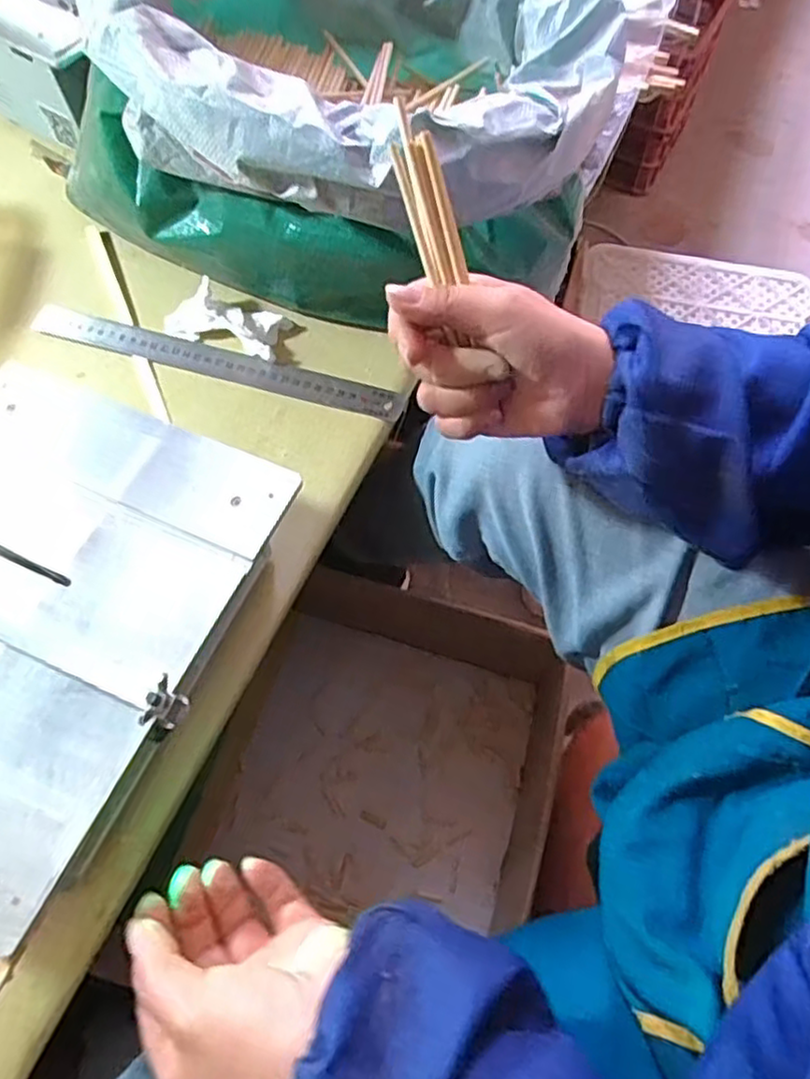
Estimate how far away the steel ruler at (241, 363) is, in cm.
59.0
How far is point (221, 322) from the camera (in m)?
0.580
